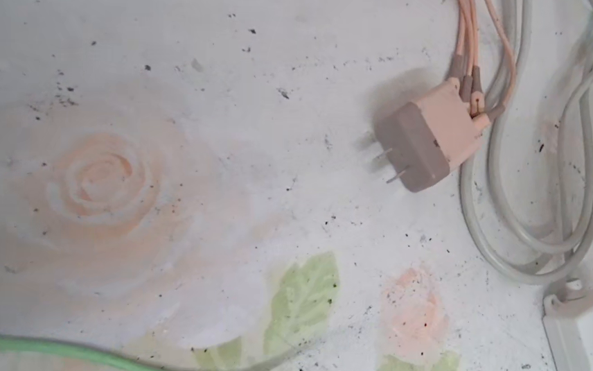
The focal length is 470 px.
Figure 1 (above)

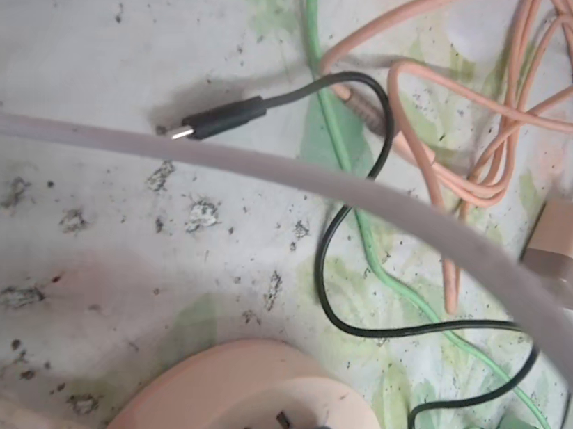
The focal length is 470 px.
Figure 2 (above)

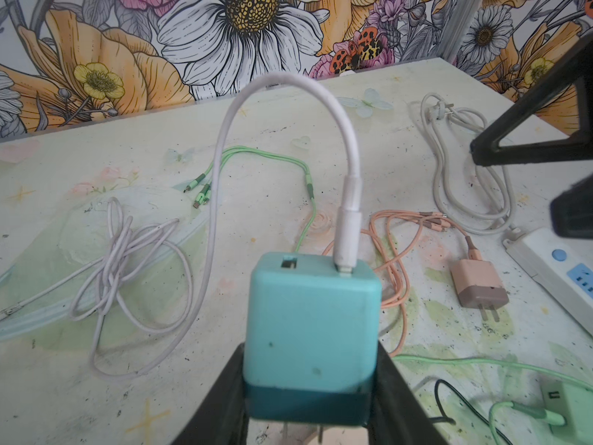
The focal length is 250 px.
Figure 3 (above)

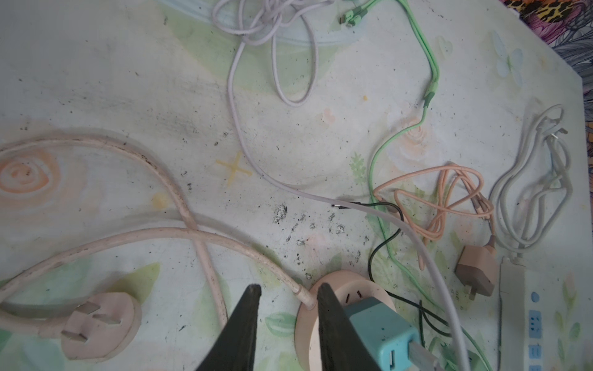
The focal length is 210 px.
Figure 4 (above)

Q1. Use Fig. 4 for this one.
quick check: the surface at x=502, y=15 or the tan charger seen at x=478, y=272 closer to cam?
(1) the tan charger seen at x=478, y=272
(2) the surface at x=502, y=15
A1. 1

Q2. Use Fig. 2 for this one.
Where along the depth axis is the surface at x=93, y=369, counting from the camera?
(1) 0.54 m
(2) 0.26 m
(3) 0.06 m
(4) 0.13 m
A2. 4

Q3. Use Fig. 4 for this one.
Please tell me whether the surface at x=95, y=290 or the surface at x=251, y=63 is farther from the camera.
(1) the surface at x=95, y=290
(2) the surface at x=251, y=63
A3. 2

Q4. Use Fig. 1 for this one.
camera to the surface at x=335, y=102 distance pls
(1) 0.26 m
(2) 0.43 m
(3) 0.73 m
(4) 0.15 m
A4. 1

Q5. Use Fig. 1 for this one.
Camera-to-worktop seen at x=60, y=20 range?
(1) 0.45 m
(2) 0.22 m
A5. 2

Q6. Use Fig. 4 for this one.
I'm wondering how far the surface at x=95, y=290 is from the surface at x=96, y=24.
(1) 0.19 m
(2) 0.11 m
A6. 1

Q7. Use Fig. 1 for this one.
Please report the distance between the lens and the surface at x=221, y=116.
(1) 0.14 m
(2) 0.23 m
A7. 2

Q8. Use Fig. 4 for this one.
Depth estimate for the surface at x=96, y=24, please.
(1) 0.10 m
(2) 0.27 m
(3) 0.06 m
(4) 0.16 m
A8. 4

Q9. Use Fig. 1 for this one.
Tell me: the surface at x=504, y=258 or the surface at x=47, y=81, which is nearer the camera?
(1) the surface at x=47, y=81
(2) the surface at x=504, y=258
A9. 1

